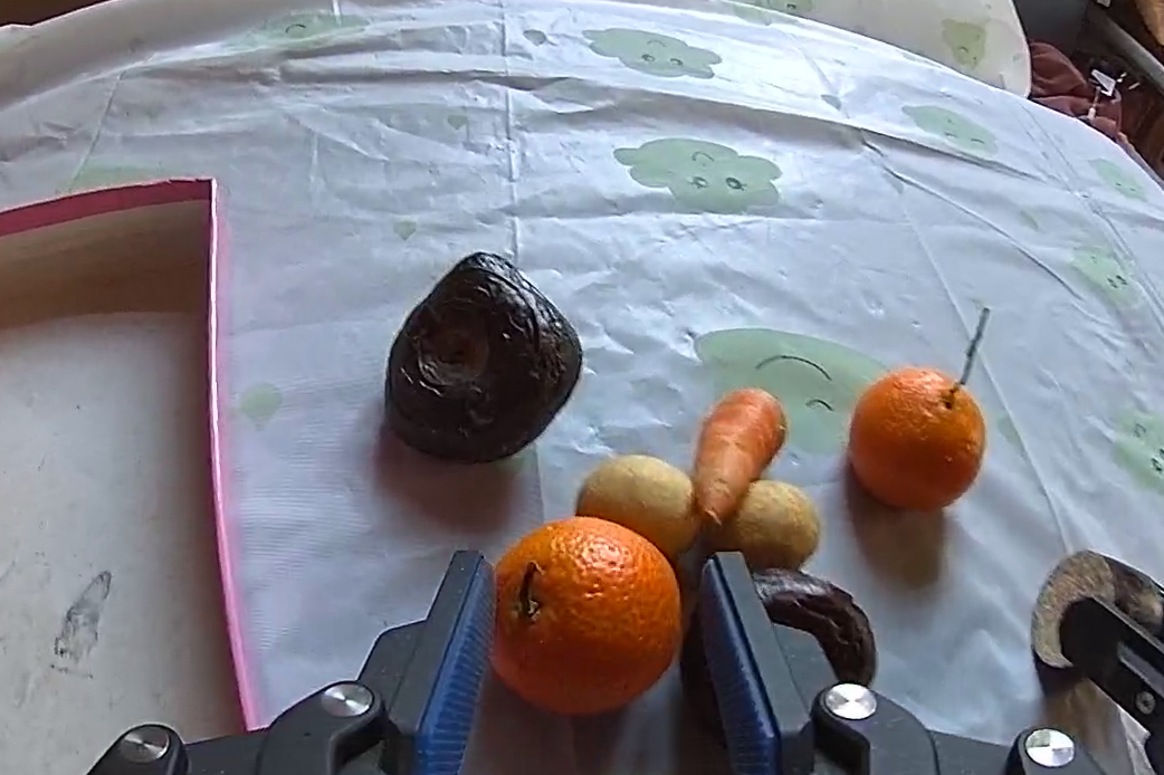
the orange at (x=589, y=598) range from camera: 4.6 inches
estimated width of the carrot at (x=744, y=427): 0.7 inches
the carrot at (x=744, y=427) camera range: 6.4 inches
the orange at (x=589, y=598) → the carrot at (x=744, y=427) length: 2.6 inches
